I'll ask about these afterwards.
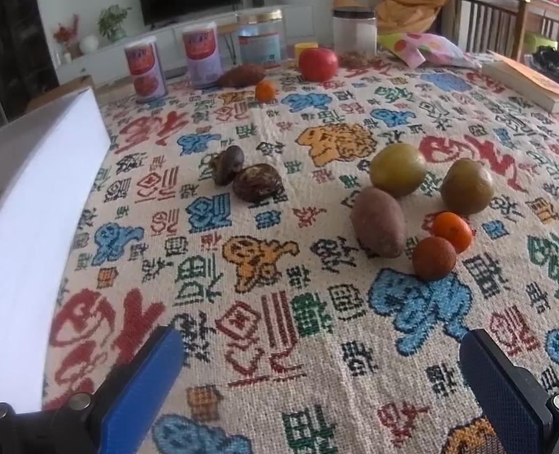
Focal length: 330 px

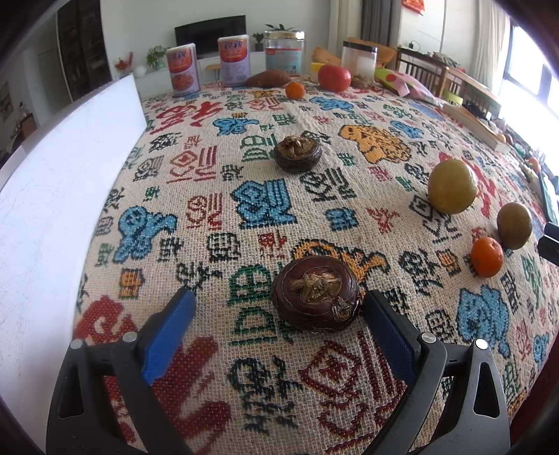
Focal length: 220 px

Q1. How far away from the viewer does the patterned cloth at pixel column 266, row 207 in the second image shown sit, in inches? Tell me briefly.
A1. Maybe 6.2 in.

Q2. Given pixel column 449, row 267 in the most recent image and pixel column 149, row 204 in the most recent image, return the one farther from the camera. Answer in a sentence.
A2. The more distant is pixel column 149, row 204 in the most recent image.

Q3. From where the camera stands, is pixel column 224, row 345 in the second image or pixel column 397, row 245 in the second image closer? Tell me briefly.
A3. Pixel column 224, row 345 in the second image, it seems.

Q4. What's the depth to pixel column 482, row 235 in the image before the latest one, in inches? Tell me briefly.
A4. Around 9.6 in.

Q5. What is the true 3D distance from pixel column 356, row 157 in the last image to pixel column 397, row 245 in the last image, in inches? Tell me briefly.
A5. Roughly 4.2 in in a straight line.

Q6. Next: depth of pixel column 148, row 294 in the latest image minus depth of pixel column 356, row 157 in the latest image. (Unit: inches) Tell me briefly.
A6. Around -3.4 in, I think.

